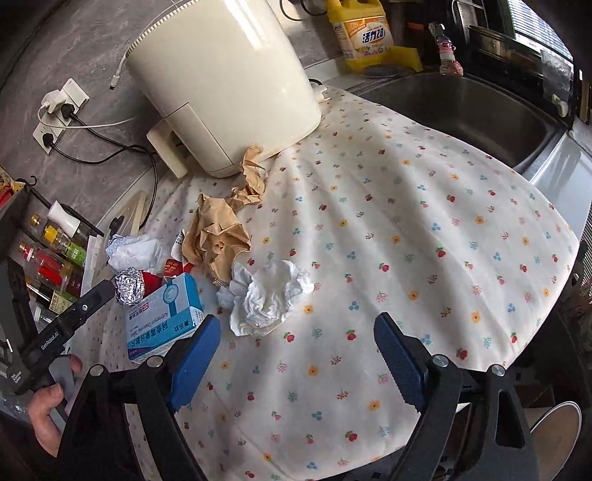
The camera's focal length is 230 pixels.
Estimate the real-world distance between the point at (x=263, y=217) and the point at (x=205, y=183). (Unit: centimeters) Leave out the unit.

15.6

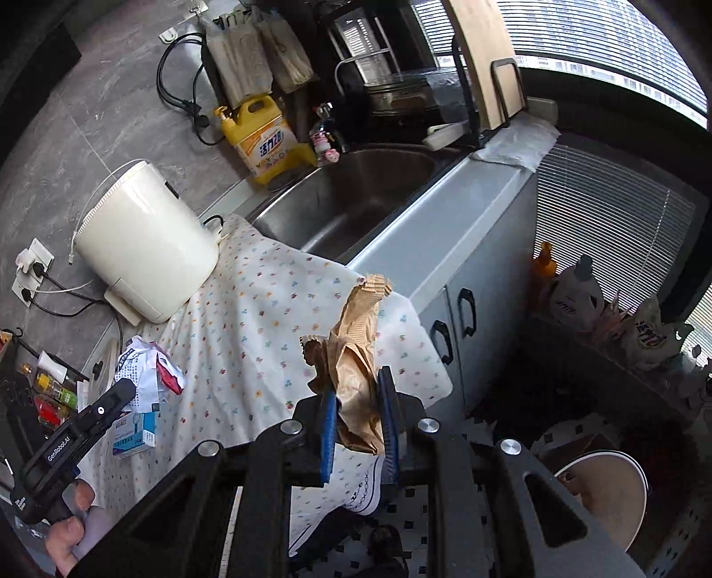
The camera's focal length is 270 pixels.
Estimate the real-world distance between the point at (x=287, y=327) and the point at (x=453, y=284). (Unit: centimeters) Leave out the unit.

20.8

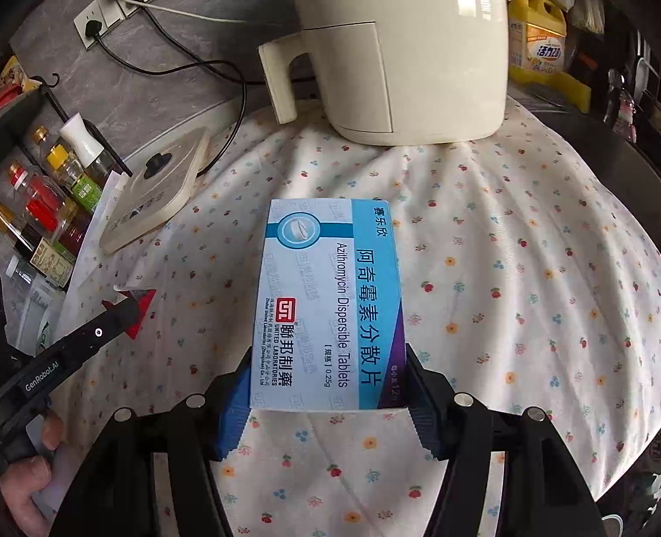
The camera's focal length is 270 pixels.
Estimate the real-world distance between the point at (x=187, y=291) and the point at (x=252, y=224). (Unit: centimeters) Leave out the unit.

8.3

